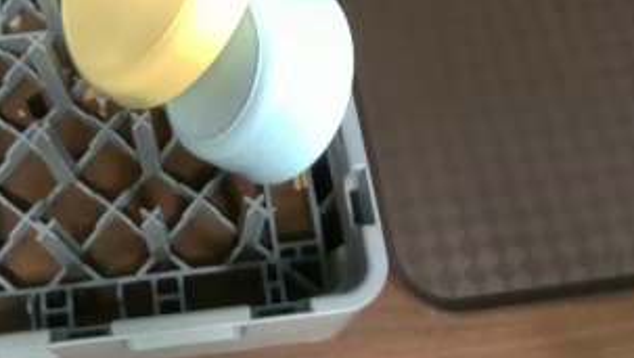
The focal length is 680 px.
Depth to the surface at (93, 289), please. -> 39.5 cm
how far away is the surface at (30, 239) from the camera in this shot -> 40.1 cm
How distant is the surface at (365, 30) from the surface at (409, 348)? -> 21.5 cm
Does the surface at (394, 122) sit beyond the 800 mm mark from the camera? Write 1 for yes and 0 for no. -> 0
